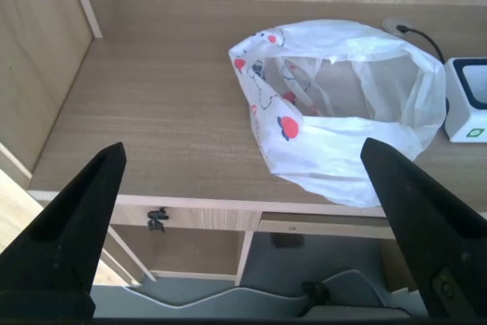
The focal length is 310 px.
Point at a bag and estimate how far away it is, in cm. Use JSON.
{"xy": [342, 85], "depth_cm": 50.5}
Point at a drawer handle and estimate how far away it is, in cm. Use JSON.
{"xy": [156, 215], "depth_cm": 43.0}
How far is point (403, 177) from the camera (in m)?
0.10
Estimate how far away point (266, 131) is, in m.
0.37
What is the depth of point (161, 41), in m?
0.58
